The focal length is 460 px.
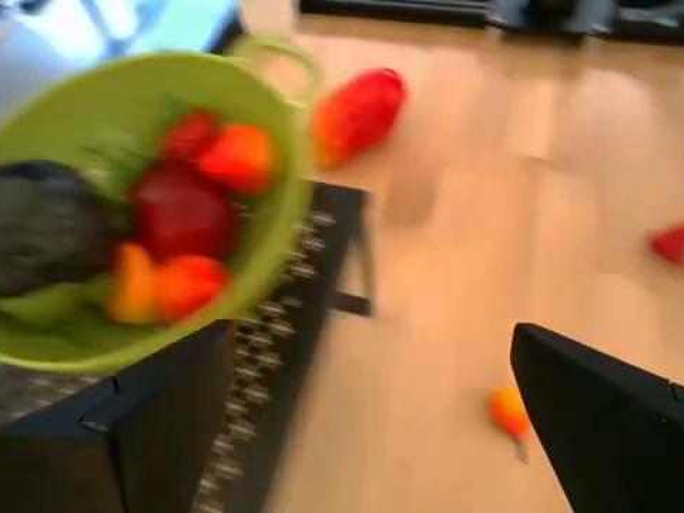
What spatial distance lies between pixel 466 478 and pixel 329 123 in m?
0.318

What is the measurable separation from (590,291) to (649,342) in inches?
2.13

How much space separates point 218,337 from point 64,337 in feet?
0.394

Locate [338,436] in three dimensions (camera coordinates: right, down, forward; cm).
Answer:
(-0.3, 13.1, 33.4)

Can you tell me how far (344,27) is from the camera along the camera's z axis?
1.914 feet

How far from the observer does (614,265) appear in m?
0.386

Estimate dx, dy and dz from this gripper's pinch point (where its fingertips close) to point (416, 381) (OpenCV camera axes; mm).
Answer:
(49, 74, 241)

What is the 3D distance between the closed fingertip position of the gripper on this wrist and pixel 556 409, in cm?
4.1

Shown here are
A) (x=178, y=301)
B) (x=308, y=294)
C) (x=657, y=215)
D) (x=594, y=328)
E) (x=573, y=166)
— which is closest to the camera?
(x=178, y=301)

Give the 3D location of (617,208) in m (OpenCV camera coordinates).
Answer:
(0.244, -0.042, 0.414)

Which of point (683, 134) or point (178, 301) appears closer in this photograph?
point (178, 301)

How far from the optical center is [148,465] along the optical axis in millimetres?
67

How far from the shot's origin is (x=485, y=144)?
465 mm

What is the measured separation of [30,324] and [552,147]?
45.1 centimetres

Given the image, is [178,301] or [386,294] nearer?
[178,301]

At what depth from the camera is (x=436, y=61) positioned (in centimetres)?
53.6

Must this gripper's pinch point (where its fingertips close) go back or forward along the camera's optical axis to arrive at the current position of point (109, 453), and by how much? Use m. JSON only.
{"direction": "back", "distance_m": 0.053}

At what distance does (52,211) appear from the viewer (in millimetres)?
159

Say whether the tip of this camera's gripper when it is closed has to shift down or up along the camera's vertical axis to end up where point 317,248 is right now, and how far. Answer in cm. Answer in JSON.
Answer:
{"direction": "up", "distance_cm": 2.4}

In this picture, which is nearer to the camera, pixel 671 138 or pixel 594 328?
pixel 594 328

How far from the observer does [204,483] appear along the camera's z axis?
18.5 centimetres

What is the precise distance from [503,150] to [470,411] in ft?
0.846

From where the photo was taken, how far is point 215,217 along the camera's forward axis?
7.90 inches

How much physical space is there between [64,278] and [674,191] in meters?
0.476

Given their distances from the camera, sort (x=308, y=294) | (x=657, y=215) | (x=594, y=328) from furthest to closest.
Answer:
1. (x=657, y=215)
2. (x=594, y=328)
3. (x=308, y=294)

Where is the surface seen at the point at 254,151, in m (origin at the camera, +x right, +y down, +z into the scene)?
(-0.039, -0.046, 0.202)

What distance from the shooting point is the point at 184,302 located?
18.7 cm
